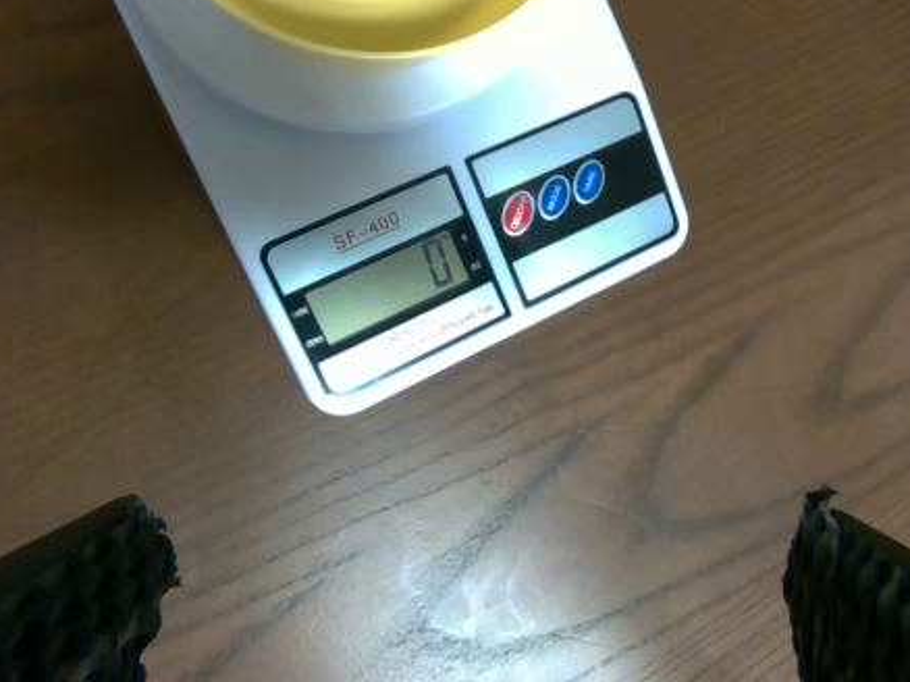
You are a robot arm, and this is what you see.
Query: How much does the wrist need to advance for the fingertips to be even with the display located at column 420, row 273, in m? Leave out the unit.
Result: 0.136
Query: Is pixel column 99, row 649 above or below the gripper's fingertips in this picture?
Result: below
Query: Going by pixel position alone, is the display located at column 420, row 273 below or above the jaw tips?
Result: above
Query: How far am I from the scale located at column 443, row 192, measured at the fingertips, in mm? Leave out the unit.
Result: 148
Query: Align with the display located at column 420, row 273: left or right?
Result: left
